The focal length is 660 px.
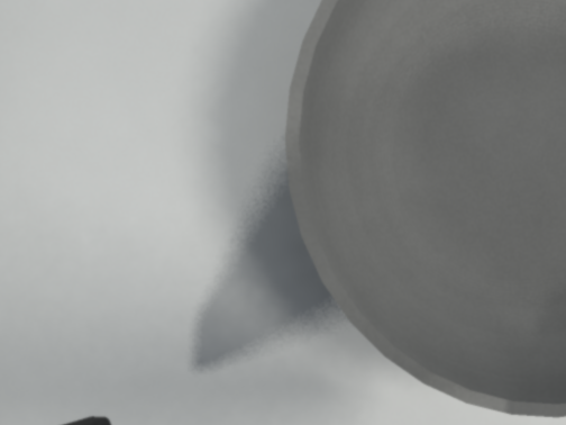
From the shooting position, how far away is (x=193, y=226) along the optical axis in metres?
0.168

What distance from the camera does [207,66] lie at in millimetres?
169

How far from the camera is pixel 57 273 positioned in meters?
0.167

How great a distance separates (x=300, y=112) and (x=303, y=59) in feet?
0.038

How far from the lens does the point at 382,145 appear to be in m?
0.165

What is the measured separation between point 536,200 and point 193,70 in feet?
0.308

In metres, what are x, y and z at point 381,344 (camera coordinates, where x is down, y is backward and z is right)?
(0.029, -0.141, 0.021)

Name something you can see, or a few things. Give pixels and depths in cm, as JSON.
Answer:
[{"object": "bowl", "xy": [521, 160], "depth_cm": 16.8}]

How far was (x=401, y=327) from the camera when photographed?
14.9 cm

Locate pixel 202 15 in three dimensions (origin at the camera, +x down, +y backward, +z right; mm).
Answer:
(-49, -169, -20)

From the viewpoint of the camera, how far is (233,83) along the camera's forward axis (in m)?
0.169

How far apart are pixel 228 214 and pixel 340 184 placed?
0.102 ft

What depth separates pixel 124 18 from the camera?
6.63 inches

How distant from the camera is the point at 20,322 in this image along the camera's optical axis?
166 mm
